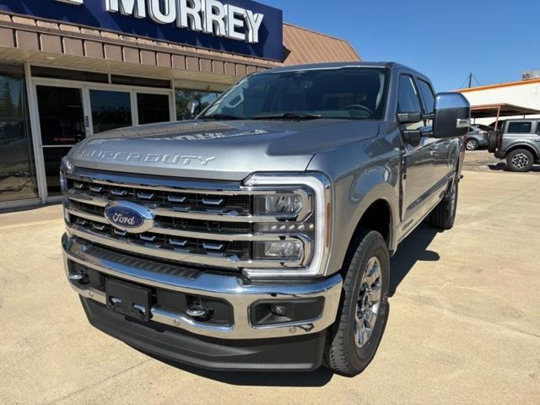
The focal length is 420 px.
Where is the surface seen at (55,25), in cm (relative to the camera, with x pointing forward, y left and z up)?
(688, 351, 289)

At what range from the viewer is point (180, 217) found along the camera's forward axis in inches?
80.4

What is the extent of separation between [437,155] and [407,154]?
4.52 ft

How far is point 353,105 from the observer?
3186mm

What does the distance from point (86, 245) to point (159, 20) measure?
22.8 feet

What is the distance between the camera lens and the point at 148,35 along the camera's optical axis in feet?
27.0

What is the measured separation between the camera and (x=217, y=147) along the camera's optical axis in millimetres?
2006

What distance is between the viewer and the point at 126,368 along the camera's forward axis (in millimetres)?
2668

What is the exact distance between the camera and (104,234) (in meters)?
2.44

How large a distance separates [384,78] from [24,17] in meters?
6.02

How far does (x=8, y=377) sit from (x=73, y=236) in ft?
3.06

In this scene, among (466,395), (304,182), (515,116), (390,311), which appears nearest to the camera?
(304,182)

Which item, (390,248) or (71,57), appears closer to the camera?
(390,248)

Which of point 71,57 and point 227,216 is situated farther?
point 71,57

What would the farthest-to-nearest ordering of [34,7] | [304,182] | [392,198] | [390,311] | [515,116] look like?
[515,116] > [34,7] > [390,311] > [392,198] > [304,182]

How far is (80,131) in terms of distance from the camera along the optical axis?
873cm

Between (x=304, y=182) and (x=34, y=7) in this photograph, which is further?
(x=34, y=7)

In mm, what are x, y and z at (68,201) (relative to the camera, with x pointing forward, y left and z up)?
(2715, 1299, 6)

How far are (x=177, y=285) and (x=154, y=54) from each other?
6.80 metres

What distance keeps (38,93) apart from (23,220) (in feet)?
9.08

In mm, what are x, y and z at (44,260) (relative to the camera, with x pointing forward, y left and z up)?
(4742, 2548, -658)

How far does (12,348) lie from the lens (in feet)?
9.62

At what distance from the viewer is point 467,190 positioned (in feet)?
33.8
